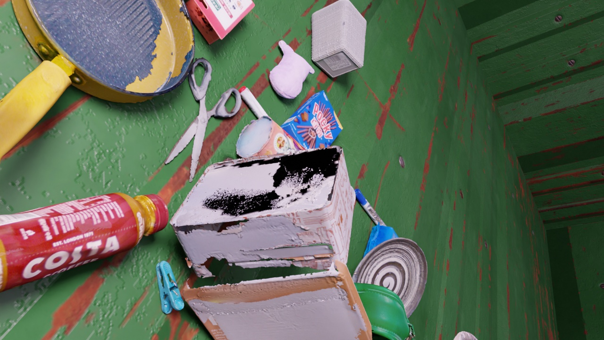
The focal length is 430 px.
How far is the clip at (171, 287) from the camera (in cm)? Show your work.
Edge pixels: (161, 260), (176, 310)
True size ≈ 5.5 cm
Apparent size = √((176 - 161)² + (310 - 260)²) = 52 px
Depth = focal length · true size / apparent size = 430 · 5.5 / 52 = 45.5 cm
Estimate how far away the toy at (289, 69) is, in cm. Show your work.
Edge pixels: (278, 41), (313, 73)
True size ≈ 8.1 cm
Apparent size = √((313 - 278)² + (73 - 41)²) = 47 px
Depth = focal length · true size / apparent size = 430 · 8.1 / 47 = 74.1 cm
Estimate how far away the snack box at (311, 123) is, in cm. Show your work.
Edge pixels: (286, 132), (325, 93)
True size ≈ 9.8 cm
Apparent size = √((325 - 286)² + (132 - 93)²) = 55 px
Depth = focal length · true size / apparent size = 430 · 9.8 / 55 = 76.6 cm
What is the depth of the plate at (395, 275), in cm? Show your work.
Edge pixels: (363, 257), (422, 295)
True size ≈ 12.8 cm
Apparent size = √((422 - 363)² + (295 - 257)²) = 70 px
Depth = focal length · true size / apparent size = 430 · 12.8 / 70 = 78.6 cm
